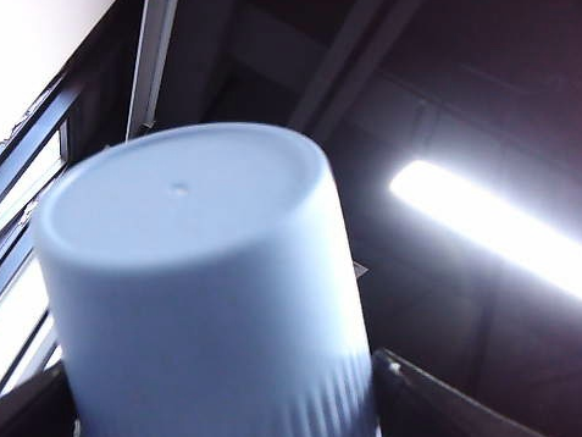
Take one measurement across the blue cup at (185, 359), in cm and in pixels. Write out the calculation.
Physical size ≈ 5.8 cm
Edge pixels: (70, 383), (363, 323)
Apparent size = √((363 − 70)² + (383 − 323)²) = 299 px
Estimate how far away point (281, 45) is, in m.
2.854
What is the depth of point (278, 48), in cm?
287.7
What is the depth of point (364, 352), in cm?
11.2
